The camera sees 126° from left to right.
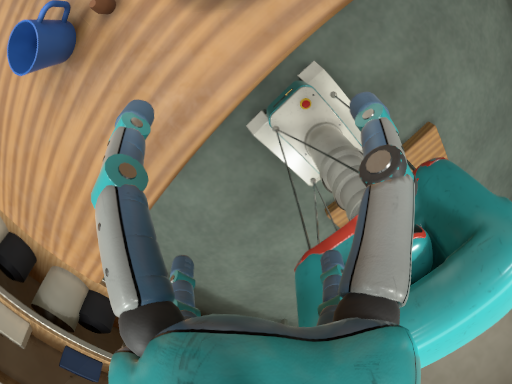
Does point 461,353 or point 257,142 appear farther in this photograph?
point 461,353

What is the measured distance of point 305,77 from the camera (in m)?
0.920

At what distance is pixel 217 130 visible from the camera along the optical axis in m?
1.164

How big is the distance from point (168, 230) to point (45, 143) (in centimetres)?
126.5

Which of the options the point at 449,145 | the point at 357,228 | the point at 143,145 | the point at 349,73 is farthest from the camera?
the point at 449,145

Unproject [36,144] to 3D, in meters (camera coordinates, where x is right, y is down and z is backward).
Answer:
(-0.495, -0.107, -0.353)

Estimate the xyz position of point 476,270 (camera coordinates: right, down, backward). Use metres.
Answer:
(0.271, 0.097, -0.184)

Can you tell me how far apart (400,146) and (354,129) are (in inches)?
43.37

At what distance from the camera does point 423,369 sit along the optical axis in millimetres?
3174

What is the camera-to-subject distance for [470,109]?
3.431ft

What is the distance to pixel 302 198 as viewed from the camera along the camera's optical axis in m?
1.422

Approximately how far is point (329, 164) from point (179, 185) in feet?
3.094

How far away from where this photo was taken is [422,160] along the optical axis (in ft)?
3.895

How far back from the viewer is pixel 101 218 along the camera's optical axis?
50mm

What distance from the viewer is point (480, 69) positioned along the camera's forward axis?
2.875 feet

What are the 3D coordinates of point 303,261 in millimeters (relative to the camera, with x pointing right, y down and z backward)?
(101, 148, -474)

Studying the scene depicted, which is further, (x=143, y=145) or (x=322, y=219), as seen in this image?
(x=322, y=219)

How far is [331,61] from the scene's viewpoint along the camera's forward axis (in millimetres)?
967

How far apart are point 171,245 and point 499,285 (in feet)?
5.822

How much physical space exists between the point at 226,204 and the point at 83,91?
1159mm

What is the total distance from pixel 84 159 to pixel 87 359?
1.478 m

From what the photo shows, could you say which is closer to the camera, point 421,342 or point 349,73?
point 421,342

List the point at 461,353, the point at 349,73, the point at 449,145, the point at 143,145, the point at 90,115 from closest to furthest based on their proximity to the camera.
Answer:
the point at 143,145 < the point at 90,115 < the point at 349,73 < the point at 449,145 < the point at 461,353
